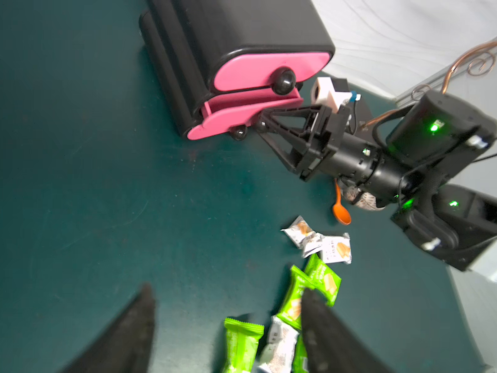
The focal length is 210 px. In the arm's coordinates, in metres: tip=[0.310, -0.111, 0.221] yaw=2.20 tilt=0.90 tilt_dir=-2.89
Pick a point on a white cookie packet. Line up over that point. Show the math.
White cookie packet: at (275, 356)
Spot straight below the gripper: (161, 275)
Gap right in the image ≈ 0.163 m
Gap up in the image ≈ -0.102 m
Image right, in the arm's axes = (cos(yaw), sin(yaw)) = (cos(2.20), sin(2.20)) = (-0.589, 0.808)
Image up, in the arm's axes = (-sin(yaw), cos(yaw)) = (-0.808, -0.589)
Move = gap right * image right + gap up * image up = 0.163 * (-0.589, 0.808) + (-0.102) * (-0.808, -0.589) = (-0.014, 0.192) m
Goal = tip + move = (0.310, -0.111) + (-0.014, 0.192) = (0.296, 0.081) m
Distance to move = sqrt((-0.014)^2 + 0.192^2) = 0.193 m
Already lined up (within 0.02 m)? 0.193 >= 0.02, so no
